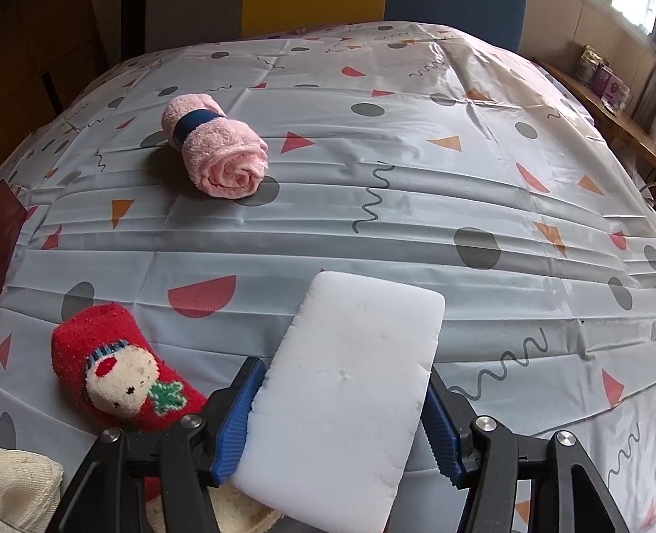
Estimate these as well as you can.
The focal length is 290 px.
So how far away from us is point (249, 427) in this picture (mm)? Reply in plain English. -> Approximately 83 mm.
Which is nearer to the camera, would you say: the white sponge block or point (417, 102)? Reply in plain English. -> It looks like the white sponge block is nearer.
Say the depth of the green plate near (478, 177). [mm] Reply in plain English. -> I don't see any green plate in this image.
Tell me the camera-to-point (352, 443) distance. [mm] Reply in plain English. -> 78 mm, roughly.
